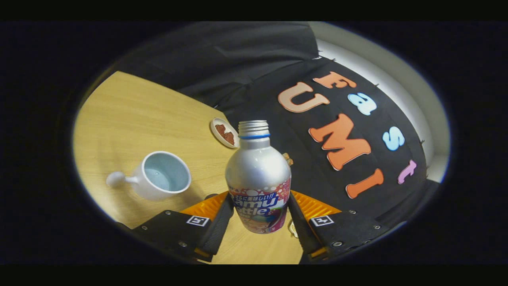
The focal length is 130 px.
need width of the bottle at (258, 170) Approx. 6.0cm.
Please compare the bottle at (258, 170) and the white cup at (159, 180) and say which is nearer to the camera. The bottle.
